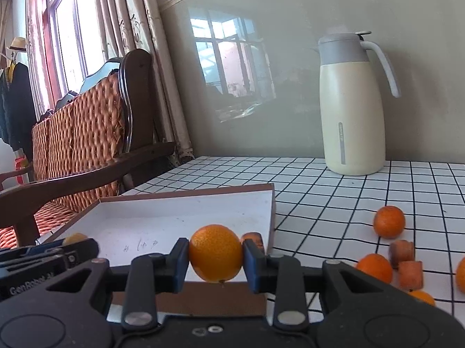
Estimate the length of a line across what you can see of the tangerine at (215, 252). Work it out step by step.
Real size ≈ 3.0 cm
Edge pixels: (215, 224), (215, 282)
Size in pixels = 282 − 224 = 58 px
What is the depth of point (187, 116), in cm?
86.3
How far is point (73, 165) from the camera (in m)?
1.06
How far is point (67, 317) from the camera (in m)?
0.05
